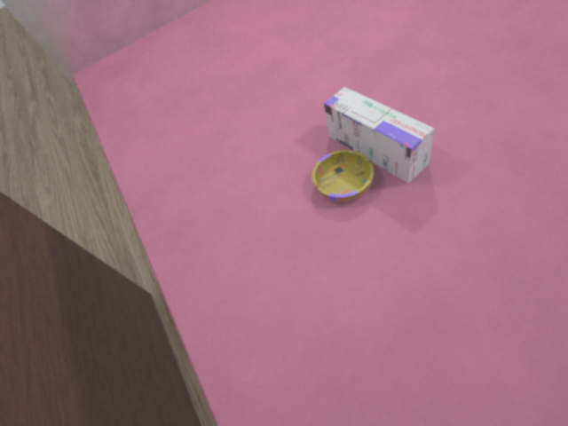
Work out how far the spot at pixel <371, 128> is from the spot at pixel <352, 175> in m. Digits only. 0.050
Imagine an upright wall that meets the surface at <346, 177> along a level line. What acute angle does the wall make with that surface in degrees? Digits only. 90
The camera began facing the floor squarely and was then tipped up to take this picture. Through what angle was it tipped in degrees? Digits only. 37
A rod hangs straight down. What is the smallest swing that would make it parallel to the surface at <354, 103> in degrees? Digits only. 90
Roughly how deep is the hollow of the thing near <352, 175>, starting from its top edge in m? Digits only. 0.011
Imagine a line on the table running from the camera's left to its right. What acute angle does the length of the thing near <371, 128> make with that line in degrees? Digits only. 49
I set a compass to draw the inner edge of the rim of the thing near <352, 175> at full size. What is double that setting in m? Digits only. 0.052
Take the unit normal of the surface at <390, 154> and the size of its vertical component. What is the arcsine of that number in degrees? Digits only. 0
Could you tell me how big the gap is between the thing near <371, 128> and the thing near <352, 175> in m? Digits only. 0.007
